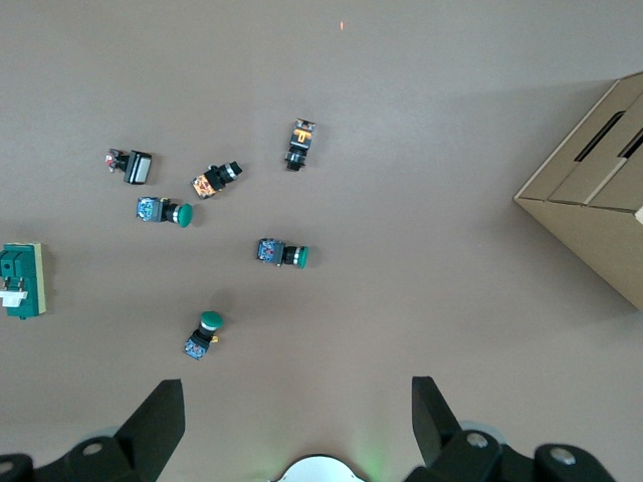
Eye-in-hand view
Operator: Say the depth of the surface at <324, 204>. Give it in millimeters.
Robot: The surface at <324, 204> sits about 632 mm away.
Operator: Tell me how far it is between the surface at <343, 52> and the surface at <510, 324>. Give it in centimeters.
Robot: Somewhere around 53.1 cm.
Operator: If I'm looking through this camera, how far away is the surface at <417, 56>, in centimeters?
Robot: Depth: 59.3 cm.
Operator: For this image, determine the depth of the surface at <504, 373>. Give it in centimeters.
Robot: Its depth is about 68.9 cm.
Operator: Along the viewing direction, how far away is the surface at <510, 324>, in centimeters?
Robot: Around 67.3 cm.
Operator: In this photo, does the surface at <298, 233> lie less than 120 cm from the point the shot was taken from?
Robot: yes
